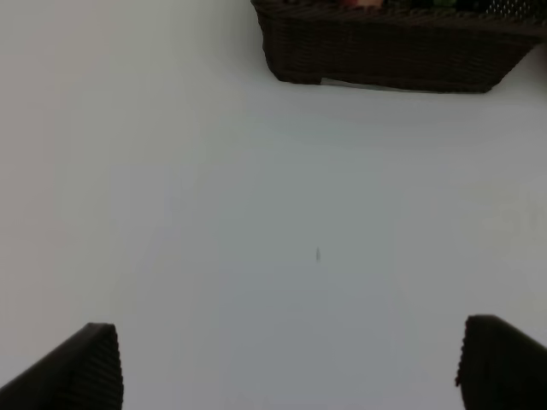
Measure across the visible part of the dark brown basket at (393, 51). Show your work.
Real size ≈ 24.4 cm
Edges: (262, 46), (535, 46)
Size in the image = 535 - 262 = 273 px
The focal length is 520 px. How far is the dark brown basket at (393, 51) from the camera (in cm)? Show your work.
Depth = focal length * real size / size in the image = 520 * 24.4 / 273 = 46.5 cm
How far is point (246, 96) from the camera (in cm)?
50.6
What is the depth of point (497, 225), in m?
0.45
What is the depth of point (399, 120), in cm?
50.5
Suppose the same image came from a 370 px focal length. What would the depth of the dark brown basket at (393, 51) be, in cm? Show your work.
Depth = focal length * real size / size in the image = 370 * 24.4 / 273 = 33.1 cm
